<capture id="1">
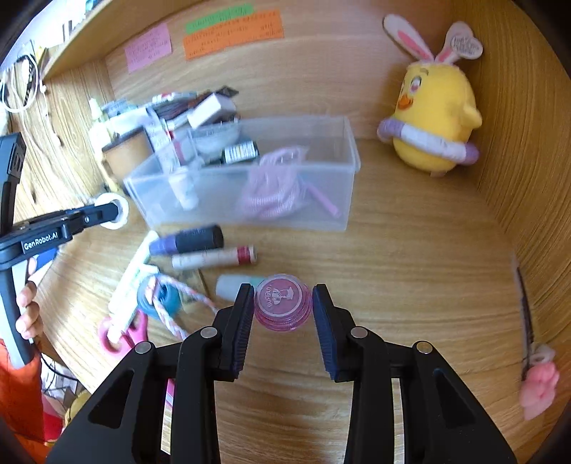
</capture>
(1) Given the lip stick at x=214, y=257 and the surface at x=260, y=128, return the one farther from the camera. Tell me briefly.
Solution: Looks like the surface at x=260, y=128.
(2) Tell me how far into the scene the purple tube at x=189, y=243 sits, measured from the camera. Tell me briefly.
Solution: Around 19.9 centimetres.
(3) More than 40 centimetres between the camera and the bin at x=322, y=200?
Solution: no
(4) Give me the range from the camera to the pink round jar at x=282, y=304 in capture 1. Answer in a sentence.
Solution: The camera is 11.7 centimetres from the pink round jar at x=282, y=304 in capture 1.
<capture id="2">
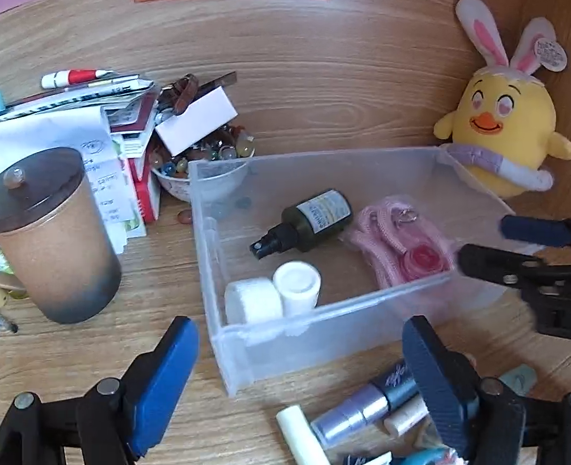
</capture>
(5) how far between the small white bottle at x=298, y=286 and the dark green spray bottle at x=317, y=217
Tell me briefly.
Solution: About 8.2 centimetres.
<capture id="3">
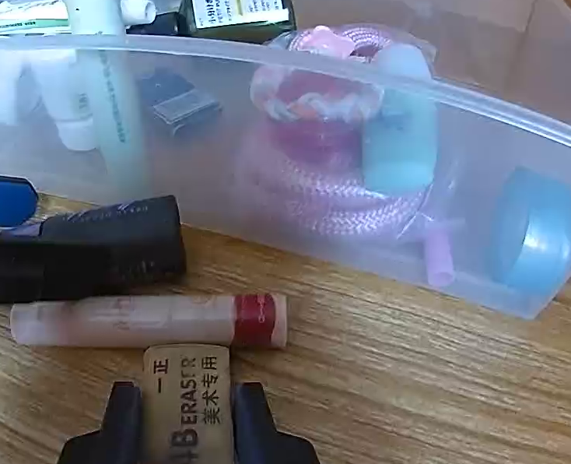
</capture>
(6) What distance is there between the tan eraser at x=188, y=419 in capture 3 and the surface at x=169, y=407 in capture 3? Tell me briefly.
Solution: Just about 0.6 centimetres.
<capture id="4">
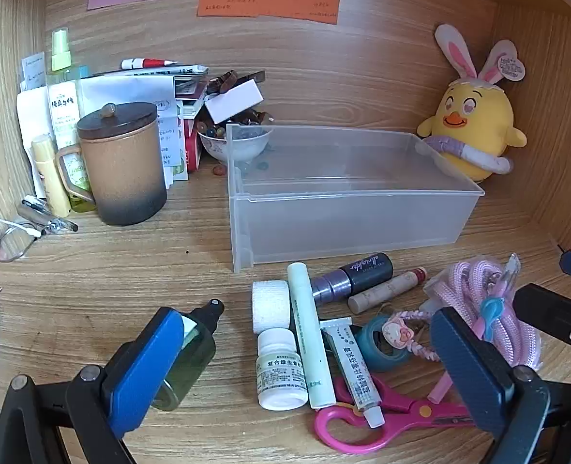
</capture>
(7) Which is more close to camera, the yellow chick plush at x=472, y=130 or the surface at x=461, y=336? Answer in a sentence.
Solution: The surface at x=461, y=336 is nearer the lens.
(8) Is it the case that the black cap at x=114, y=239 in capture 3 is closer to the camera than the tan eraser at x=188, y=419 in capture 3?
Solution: no
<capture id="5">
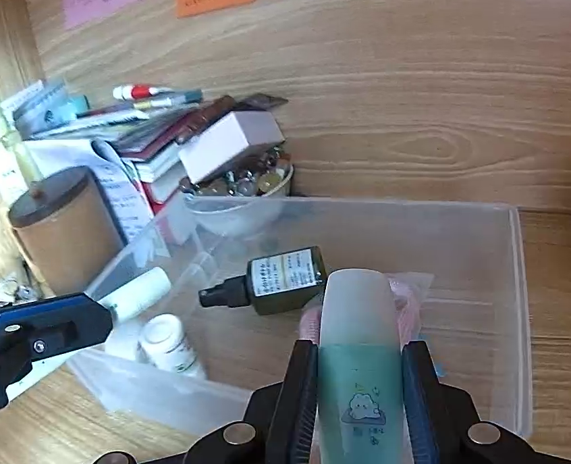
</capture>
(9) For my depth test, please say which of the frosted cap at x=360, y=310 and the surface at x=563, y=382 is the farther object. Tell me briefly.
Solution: The surface at x=563, y=382.
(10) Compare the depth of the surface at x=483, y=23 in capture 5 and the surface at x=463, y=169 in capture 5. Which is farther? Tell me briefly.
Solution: Looks like the surface at x=463, y=169 in capture 5.
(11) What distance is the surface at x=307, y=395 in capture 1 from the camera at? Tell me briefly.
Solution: About 11.4 centimetres from the camera.
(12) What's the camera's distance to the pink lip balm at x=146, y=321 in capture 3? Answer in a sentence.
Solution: The pink lip balm at x=146, y=321 in capture 3 sits about 12.7 centimetres away.
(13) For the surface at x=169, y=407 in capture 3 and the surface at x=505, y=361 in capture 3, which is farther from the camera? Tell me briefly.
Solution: Farther: the surface at x=505, y=361 in capture 3
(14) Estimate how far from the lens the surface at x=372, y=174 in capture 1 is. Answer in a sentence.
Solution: The surface at x=372, y=174 in capture 1 sits about 28.4 centimetres away.
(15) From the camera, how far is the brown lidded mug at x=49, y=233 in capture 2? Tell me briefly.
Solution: Roughly 16.1 centimetres from the viewpoint.
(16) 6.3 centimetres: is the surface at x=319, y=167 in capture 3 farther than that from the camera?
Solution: yes
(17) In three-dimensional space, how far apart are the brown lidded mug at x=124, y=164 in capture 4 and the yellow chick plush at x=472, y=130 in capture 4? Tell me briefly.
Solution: About 45.7 centimetres.
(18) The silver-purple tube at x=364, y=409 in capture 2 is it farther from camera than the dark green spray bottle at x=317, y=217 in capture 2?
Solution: no
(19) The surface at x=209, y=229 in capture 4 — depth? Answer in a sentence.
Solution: It's 30.0 centimetres away.
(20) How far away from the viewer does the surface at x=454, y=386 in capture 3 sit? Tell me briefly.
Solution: Around 13.3 centimetres.
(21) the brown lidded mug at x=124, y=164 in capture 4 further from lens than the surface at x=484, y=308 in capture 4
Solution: yes
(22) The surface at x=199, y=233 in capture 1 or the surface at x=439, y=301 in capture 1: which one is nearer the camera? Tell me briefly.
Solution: Closer: the surface at x=439, y=301 in capture 1
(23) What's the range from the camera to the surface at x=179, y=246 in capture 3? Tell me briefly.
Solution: 14.1 centimetres or so.
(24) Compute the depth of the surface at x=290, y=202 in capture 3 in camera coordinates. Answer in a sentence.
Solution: It's about 14.5 centimetres away.
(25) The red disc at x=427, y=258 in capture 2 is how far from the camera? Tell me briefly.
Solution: Around 23.2 centimetres.
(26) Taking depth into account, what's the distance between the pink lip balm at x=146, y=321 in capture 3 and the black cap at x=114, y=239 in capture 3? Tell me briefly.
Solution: Roughly 2.6 centimetres in a straight line.
